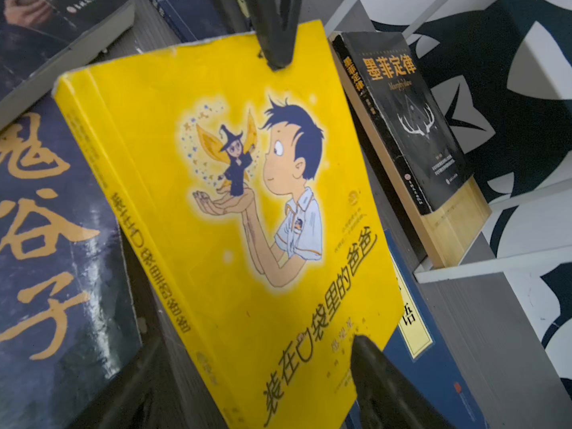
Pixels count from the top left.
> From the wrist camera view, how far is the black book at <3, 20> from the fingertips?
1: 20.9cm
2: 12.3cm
1
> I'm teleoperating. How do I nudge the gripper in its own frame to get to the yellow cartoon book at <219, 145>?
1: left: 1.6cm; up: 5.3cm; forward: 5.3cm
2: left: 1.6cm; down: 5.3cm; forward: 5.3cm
1
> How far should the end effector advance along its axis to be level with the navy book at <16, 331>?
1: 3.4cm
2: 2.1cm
2
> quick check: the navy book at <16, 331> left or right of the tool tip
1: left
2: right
1
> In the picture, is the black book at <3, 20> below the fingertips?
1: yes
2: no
2
